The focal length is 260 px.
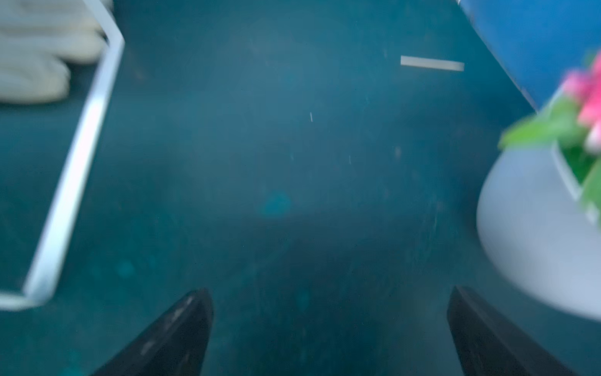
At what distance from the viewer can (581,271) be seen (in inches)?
3.99

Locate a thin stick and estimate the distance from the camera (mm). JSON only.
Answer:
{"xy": [431, 63], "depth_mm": 237}

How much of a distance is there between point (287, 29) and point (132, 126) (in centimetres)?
16.5

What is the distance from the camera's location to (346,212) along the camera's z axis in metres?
0.17

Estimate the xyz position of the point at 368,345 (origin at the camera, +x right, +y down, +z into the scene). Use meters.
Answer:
(0.036, 0.074, 0.136)

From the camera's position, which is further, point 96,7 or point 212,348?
point 96,7

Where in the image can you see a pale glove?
(18, 43)

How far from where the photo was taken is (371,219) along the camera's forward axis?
0.544ft

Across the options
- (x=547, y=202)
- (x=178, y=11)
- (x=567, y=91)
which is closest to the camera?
(x=567, y=91)

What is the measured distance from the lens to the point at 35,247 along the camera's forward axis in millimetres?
160

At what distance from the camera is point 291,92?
0.22 m

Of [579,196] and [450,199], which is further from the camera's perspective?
[450,199]

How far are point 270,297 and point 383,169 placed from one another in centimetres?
10.8

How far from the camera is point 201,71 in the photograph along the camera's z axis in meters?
0.23

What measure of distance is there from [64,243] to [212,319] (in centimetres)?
11.2

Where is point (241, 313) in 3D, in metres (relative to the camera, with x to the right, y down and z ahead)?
(-0.029, 0.060, 0.144)

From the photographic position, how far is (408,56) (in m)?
0.24

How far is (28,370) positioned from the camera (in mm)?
136

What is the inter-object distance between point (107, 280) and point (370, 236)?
0.15 m
